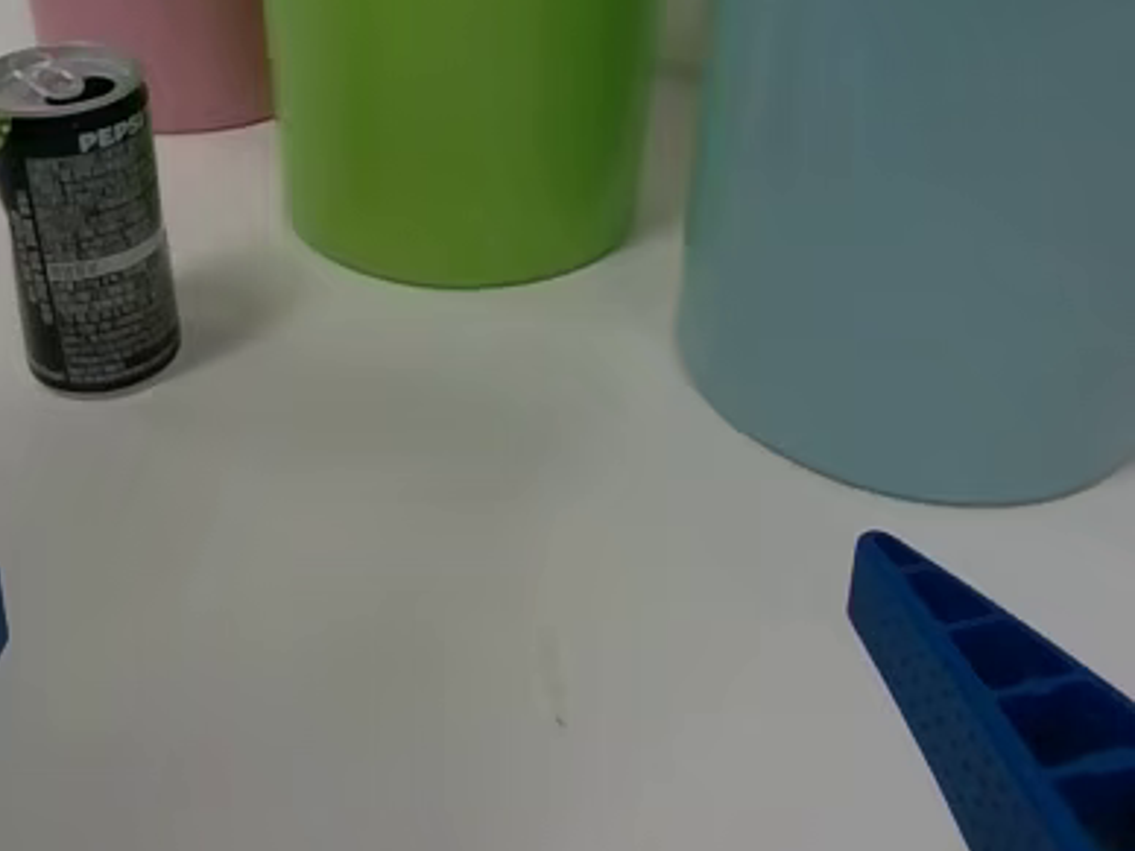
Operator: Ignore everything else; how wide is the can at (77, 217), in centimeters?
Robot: 4.6cm
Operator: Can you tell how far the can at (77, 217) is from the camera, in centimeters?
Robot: 34.1cm
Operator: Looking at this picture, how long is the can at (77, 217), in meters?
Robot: 0.113m
